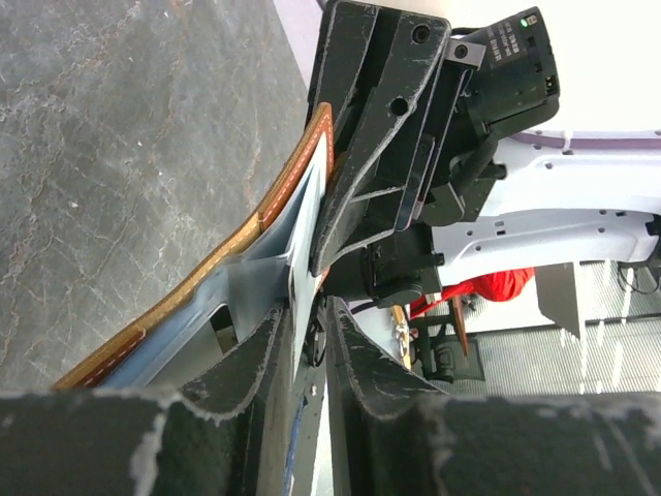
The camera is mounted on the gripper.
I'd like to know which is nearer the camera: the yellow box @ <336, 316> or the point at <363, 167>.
not in the image
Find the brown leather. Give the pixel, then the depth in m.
<281, 196>, 0.15 m
